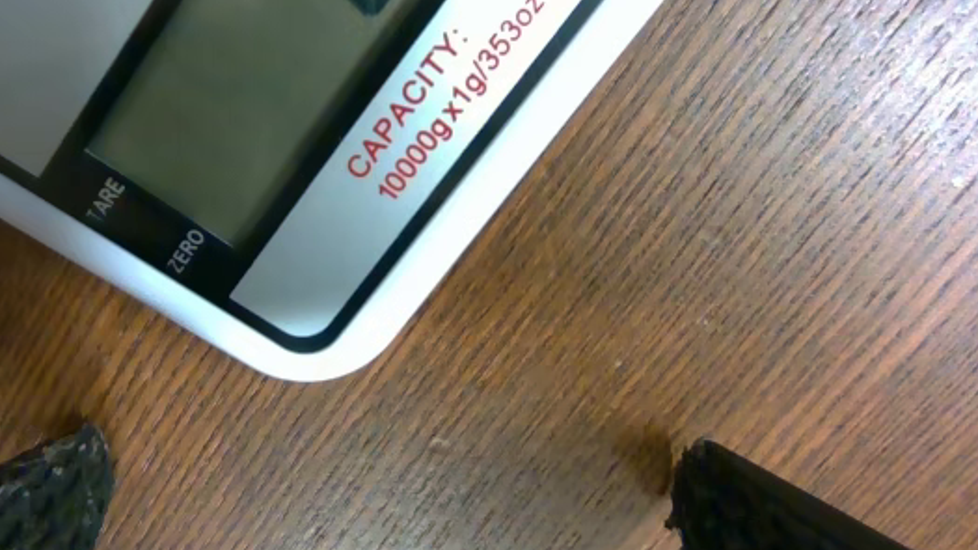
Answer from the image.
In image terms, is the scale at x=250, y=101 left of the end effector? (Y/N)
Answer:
Y
